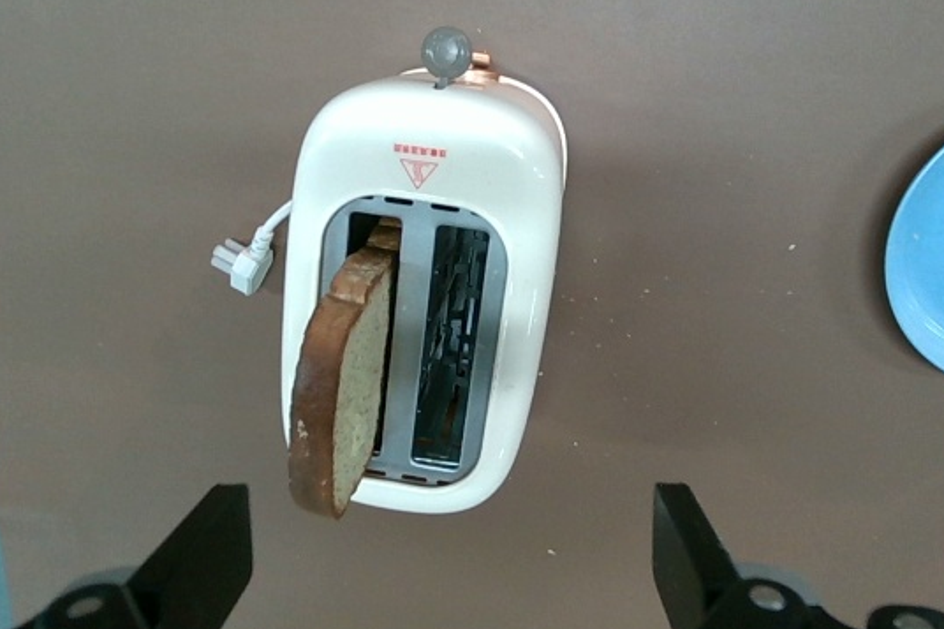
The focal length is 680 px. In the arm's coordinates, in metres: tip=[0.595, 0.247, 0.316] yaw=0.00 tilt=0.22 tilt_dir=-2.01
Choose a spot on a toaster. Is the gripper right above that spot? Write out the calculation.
Toaster: at (430, 288)
Where the gripper would land: (507, 273)
Offset right in the image ~ -0.038 m
Offset up in the image ~ -0.009 m
Image right, in the arm's axes = (cos(yaw), sin(yaw)) = (cos(0.00), sin(0.00)) = (1.000, 0.000)
Image up, in the arm's axes = (-sin(yaw), cos(yaw)) = (0.000, 1.000)
Move = offset right * image right + offset up * image up = -0.038 * (1.000, 0.000) + (-0.009) * (0.000, 1.000) = (-0.038, -0.009) m
Goal = tip + move = (0.595, 0.247) + (-0.038, -0.009) = (0.557, 0.238) m
Distance to move = sqrt((-0.038)**2 + (-0.009)**2) = 0.039 m
Lined up (within 0.02 m)? 0.039 >= 0.02, so no
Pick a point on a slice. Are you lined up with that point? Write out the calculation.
Slice: at (346, 381)
Where the gripper would land: (507, 273)
Offset right in the image ~ -0.062 m
Offset up in the image ~ -0.026 m
Image right, in the arm's axes = (cos(yaw), sin(yaw)) = (cos(0.00), sin(0.00)) = (1.000, 0.000)
Image up, in the arm's axes = (-sin(yaw), cos(yaw)) = (0.000, 1.000)
Move = offset right * image right + offset up * image up = -0.062 * (1.000, 0.000) + (-0.026) * (0.000, 1.000) = (-0.062, -0.026) m
Goal = tip + move = (0.595, 0.247) + (-0.062, -0.026) = (0.533, 0.221) m
Distance to move = sqrt((-0.062)**2 + (-0.026)**2) = 0.067 m
Lined up (within 0.02 m)? 0.067 >= 0.02, so no
